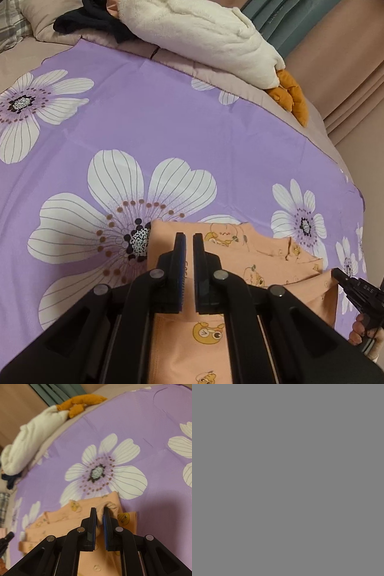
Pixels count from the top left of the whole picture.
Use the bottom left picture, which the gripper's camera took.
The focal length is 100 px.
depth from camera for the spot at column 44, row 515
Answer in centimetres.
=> 25.8cm.
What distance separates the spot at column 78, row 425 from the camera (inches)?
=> 14.1in, roughly.
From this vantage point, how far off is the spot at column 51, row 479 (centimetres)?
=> Somewhere near 34.9cm.
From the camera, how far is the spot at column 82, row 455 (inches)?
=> The camera is 12.3in from the spot at column 82, row 455.
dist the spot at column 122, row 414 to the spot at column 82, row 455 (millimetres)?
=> That's roughly 204mm.
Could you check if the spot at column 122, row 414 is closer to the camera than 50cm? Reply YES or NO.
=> YES.
